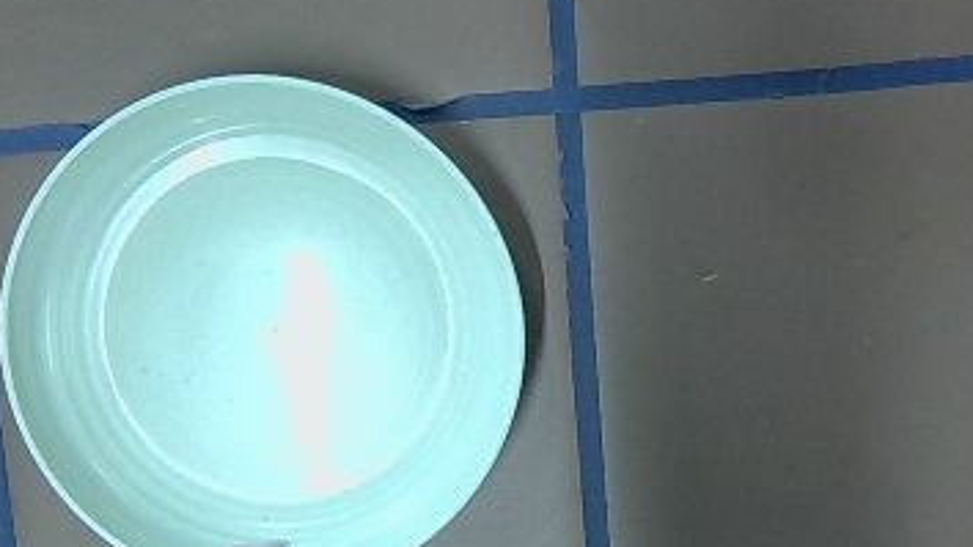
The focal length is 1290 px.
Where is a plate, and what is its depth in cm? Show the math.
Position in the image: (267, 336)
Edges: (2, 311), (523, 350)
Size in pixels = √((523 − 2)² + (350 − 311)²) = 522 px
True size ≈ 19.6 cm
Distance = focal length × true size ÷ size in pixels = 1290 × 19.6 ÷ 522 = 48.4 cm
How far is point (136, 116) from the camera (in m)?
0.475
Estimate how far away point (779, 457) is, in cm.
51.0
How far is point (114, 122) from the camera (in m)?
0.473
